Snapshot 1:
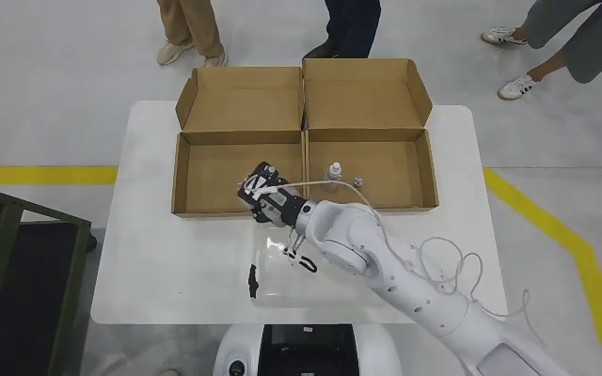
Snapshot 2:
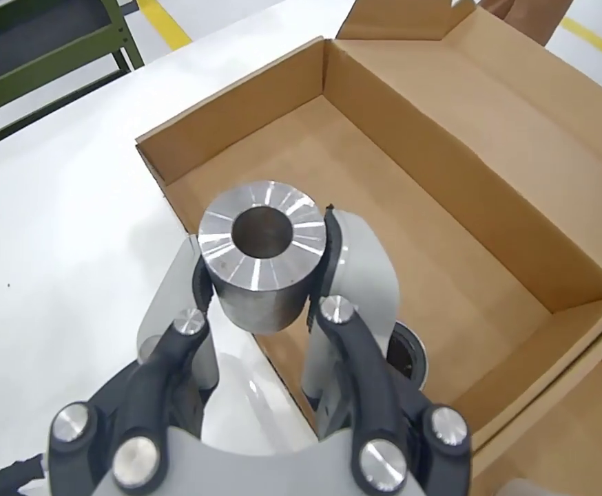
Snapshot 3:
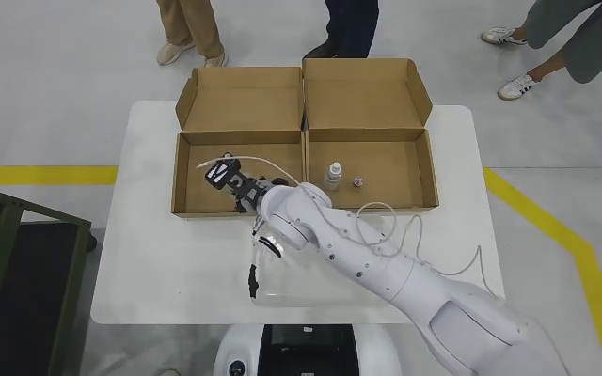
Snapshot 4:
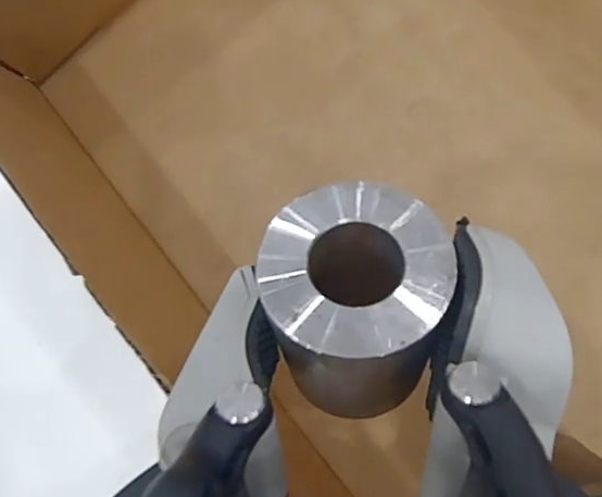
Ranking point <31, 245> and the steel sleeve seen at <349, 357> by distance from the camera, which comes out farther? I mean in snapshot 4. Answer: point <31, 245>
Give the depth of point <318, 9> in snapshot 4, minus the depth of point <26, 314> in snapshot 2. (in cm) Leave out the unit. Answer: -7.7
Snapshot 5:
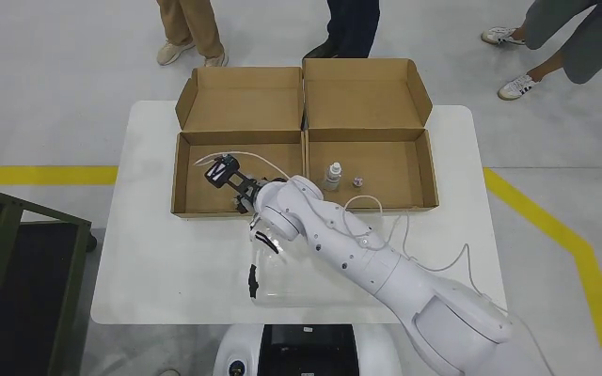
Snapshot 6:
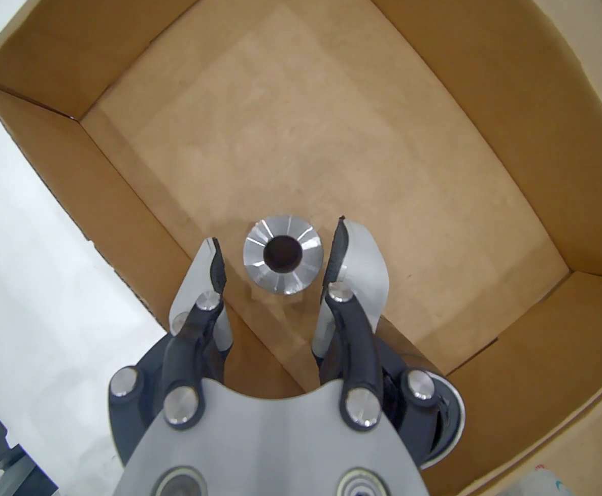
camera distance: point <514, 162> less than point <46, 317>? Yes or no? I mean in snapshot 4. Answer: Yes
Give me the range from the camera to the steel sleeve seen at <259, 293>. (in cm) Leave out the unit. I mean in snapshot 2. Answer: 9.8
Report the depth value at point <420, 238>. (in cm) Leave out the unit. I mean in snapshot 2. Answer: 29.8
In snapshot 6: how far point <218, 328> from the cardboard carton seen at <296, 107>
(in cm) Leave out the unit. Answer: 13.8
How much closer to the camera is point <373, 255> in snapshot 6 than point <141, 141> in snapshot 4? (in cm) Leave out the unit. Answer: 11.0
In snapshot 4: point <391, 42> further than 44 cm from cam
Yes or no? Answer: No
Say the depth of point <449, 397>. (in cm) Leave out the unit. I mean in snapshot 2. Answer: 25.1
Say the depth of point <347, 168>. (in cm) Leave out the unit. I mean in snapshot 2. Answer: 32.8
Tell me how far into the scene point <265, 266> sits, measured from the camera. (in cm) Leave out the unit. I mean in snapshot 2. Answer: 10.1
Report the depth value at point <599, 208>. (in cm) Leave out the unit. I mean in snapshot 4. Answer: 17.8
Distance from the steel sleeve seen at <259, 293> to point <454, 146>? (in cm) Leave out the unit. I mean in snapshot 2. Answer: 23.1
